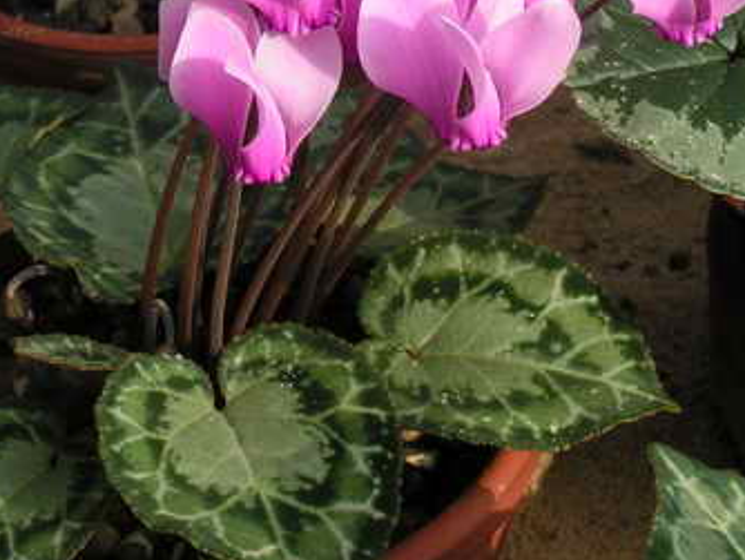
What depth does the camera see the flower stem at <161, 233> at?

Its depth is about 547 millimetres.

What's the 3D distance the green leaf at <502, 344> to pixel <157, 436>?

Somewhere around 76 millimetres.

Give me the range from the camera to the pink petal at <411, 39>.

Around 464 millimetres.

